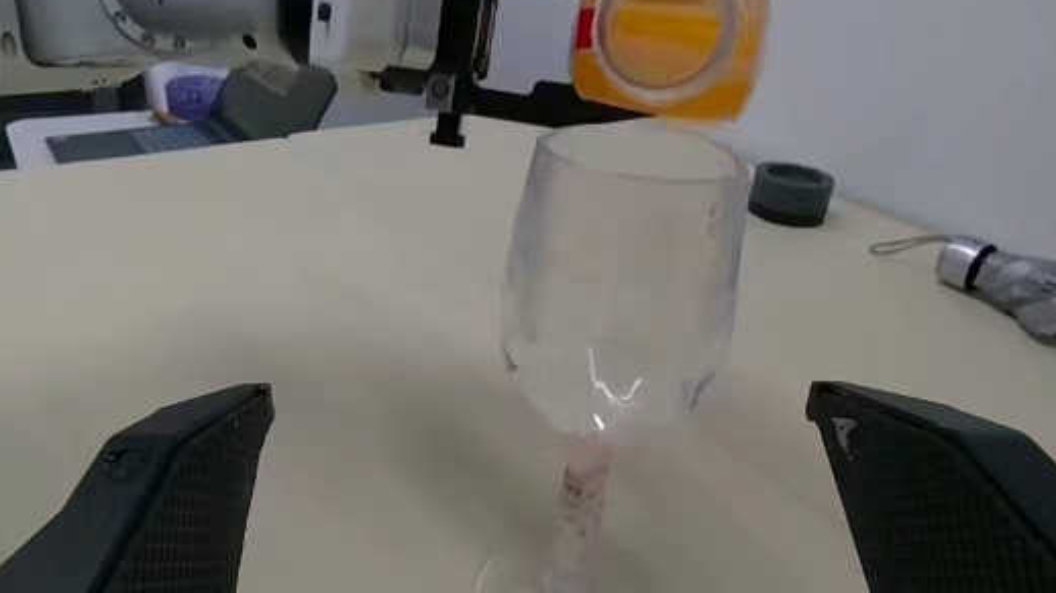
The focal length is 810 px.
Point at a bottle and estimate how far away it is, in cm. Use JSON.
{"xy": [667, 25], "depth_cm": 23.2}
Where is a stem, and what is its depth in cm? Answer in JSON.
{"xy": [582, 490], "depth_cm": 26.2}
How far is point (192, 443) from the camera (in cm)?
7.9
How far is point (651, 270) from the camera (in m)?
0.208
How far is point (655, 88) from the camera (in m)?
0.240
